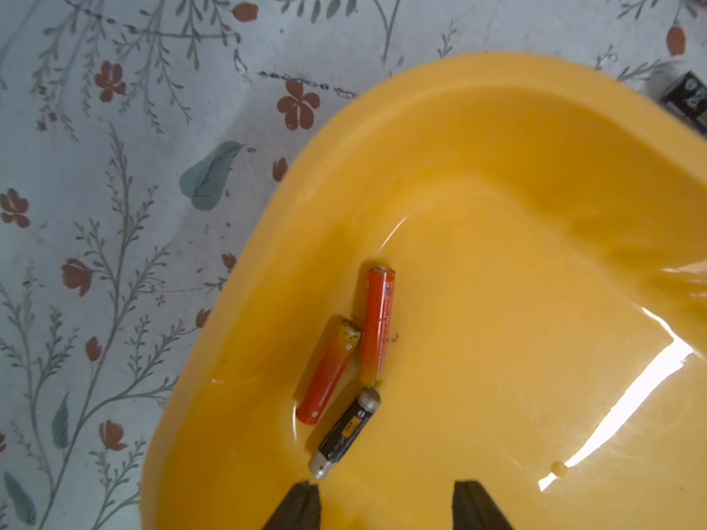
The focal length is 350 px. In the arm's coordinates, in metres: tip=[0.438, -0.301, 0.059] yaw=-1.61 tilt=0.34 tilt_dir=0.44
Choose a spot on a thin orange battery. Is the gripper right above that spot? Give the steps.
Thin orange battery: pixel (337, 354)
Spot straight below the gripper: (415, 415)
Error right in the picture ~ -0.030 m
Error up in the picture ~ 0.024 m
Picture right, in the arm's axes = (cos(yaw), sin(yaw)) = (cos(-1.61), sin(-1.61)) = (-0.039, -0.999)
Picture up, in the arm's axes = (-sin(yaw), cos(yaw)) = (0.999, -0.039)
Move = error right * picture right + error up * picture up = -0.030 * (-0.039, -0.999) + 0.024 * (0.999, -0.039) = (0.025, 0.029) m
Target = tip + move = (0.438, -0.301) + (0.025, 0.029) = (0.463, -0.272) m
Length of the move = sqrt(0.025**2 + 0.029**2) = 0.038 m
Lined up (within 0.02 m)? 0.038 >= 0.02, so no
